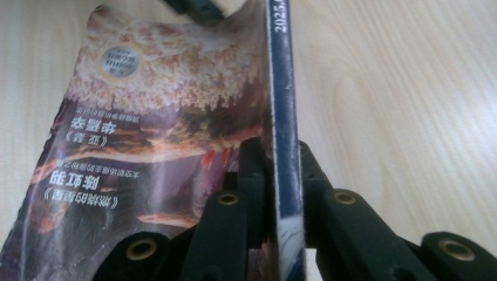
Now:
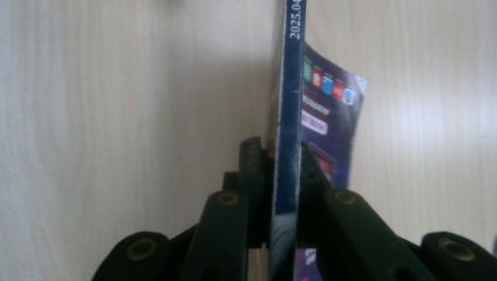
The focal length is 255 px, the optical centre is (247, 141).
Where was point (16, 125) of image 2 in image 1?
[20, 149]
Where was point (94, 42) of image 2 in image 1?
[87, 63]
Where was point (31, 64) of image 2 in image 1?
[34, 93]
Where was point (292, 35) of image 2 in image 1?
moved
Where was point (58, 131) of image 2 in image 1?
[56, 148]
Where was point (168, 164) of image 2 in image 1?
[167, 162]
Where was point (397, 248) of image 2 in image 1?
on the gripper
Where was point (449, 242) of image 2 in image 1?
on the gripper
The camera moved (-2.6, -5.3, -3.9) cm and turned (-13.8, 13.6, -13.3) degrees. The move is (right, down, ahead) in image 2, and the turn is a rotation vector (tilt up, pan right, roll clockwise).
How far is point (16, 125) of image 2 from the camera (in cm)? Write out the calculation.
Match in image 1: (20, 149)
Lens distortion: small
Without the rotation = (20, 149) rotated by (13.8, -13.6, 13.3) degrees = (-126, -3)
Disparity in x = -126 - 16 = -142 px
Pixels from centre = -126 - 247 = -373 px
Depth = (focal length · move right - pixels from centre · move ahead) / disparity = (255 · (-2.6) - (-373) · (-3.9)) / (-142) = (-663 - 1454.7) / (-142) = -2117.7 / (-142) = 14.9 cm
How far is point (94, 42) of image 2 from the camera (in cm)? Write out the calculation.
Match in image 1: (87, 63)
Lens distortion: small
Without the rotation = (87, 63) rotated by (13.8, -13.6, 13.3) degrees = (-8, -98)
Disparity in y = -98 - 42 = -140 px
Pixels from centre = -98 - 141 = -239 px
Depth = (focal length · move down - pixels from centre · move ahead) / disparity = (255 · (-5.3) - (-239) · (-3.9)) / (-140) = (-1351.5 - 932.1) / (-140) = -2283.6 / (-140) = 16.3 cm
